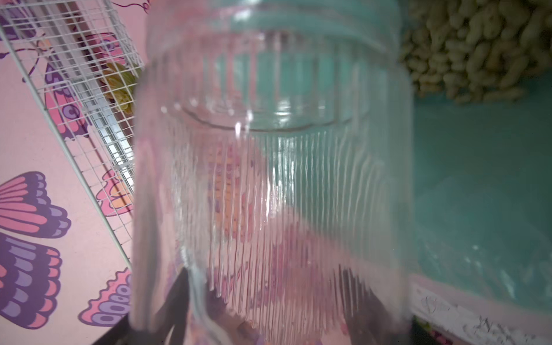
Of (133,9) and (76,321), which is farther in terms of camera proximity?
(133,9)

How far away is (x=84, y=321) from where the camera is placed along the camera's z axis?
32.7 cm

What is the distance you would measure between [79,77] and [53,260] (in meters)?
0.279

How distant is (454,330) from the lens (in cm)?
44.3

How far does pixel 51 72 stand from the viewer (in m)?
0.309

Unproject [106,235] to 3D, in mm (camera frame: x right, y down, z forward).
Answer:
(-294, 101, 331)

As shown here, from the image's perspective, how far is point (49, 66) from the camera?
0.308 m

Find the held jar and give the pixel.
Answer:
(270,179)

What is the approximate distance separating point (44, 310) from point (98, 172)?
222 millimetres

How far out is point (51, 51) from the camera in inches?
12.09

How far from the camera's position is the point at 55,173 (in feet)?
0.999

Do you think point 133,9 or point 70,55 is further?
point 133,9

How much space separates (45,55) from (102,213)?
26.3 cm

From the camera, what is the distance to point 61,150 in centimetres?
30.9

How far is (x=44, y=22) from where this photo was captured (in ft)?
0.998

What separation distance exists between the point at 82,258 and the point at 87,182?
11.8cm

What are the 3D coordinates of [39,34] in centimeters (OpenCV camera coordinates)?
(-39.0, -21.3, 30.3)
